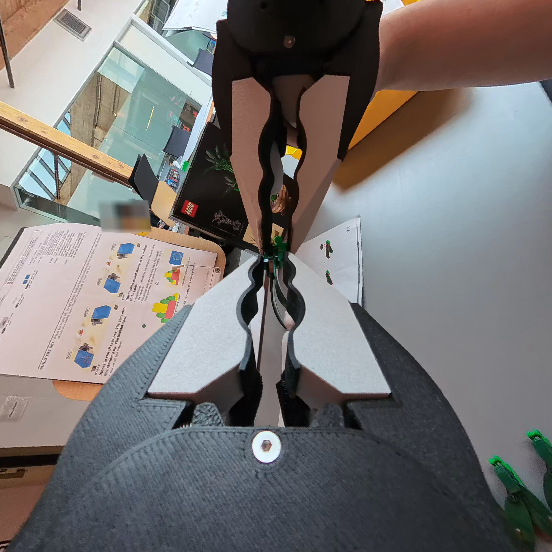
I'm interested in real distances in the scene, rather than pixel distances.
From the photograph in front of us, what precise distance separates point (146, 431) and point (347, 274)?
0.387 m

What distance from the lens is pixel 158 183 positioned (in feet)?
6.293

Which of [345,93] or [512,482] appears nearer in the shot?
[345,93]

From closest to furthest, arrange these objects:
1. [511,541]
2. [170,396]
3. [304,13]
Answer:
[511,541]
[170,396]
[304,13]

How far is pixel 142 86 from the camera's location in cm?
487.9

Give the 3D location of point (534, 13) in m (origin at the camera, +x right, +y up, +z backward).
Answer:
(0.184, 0.186, -0.175)

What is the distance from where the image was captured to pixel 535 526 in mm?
182

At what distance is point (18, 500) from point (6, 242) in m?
4.968

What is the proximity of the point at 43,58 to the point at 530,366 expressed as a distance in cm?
636.6

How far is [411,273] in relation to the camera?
323mm

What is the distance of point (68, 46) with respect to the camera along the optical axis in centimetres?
413.8

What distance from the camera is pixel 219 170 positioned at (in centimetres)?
47.0

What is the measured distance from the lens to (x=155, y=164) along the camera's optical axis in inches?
178.80

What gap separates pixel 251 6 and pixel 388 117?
419mm

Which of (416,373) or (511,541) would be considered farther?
(416,373)

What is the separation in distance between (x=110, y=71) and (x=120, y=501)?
667.7 cm

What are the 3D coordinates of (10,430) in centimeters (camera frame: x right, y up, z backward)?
(-330.3, -192.4, -295.8)

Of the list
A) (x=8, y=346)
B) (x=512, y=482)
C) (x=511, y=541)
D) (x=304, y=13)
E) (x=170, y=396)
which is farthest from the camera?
(x=8, y=346)

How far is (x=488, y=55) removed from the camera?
7.59 inches

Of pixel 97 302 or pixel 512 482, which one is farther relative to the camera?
pixel 97 302

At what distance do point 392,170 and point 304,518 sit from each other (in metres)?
0.466

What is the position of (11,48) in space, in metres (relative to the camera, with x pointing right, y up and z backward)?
(-3.904, 3.365, -3.584)

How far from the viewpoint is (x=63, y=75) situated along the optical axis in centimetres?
395.1
